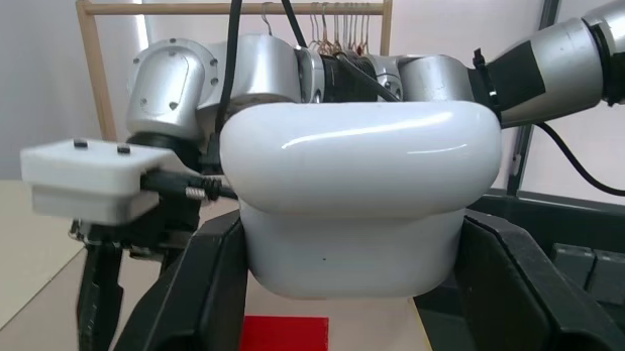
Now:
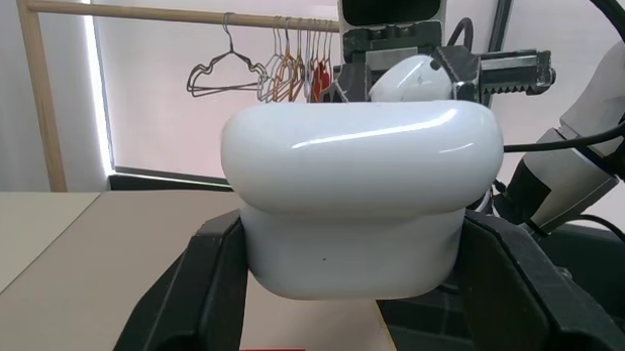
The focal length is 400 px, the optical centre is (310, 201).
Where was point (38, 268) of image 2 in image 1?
hidden
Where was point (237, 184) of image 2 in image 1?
on the gripper
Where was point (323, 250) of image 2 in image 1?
moved
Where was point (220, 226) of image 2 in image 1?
on the gripper
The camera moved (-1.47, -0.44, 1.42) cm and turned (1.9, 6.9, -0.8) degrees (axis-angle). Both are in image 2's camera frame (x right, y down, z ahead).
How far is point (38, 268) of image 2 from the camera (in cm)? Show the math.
In image 1: hidden, so can't triangulate
Depth by eye ~ 44.0 cm
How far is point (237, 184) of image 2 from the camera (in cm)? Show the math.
In image 1: it moves with the camera, so can't triangulate
Depth by eye ~ 7.7 cm
